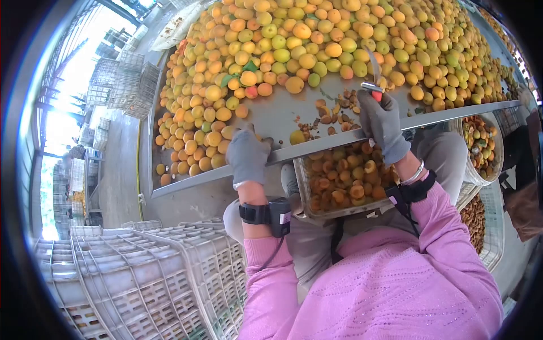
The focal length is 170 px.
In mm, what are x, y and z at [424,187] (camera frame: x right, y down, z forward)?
(256, 30, 242)

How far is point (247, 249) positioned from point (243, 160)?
17.2 centimetres

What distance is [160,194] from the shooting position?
18.85 inches

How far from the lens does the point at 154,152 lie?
20.67 inches

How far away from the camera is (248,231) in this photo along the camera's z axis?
311 millimetres

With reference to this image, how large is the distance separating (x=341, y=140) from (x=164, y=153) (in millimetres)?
620

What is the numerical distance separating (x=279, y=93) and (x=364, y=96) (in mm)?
276

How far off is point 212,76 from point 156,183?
0.43 meters

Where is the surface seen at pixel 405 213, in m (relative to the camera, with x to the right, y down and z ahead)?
(0.255, 0.089, 0.296)

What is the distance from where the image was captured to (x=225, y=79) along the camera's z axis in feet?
1.39

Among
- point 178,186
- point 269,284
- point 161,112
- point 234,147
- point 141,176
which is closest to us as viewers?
point 269,284

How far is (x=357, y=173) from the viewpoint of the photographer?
51.6 centimetres

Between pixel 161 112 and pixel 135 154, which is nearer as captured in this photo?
pixel 161 112

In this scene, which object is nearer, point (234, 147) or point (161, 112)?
point (234, 147)

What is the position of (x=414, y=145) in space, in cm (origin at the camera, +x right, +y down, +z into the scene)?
(44.8, -9.0, 47.9)

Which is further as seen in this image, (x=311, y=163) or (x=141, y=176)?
(x=141, y=176)

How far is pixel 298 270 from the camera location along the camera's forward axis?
0.38 meters

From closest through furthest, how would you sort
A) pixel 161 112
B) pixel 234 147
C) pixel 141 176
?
pixel 234 147 → pixel 161 112 → pixel 141 176

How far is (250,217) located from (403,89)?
49.3 centimetres

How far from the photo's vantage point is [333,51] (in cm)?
36.5

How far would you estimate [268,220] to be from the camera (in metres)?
0.30

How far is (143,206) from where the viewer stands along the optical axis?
3.799 feet

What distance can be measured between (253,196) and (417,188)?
1.001ft
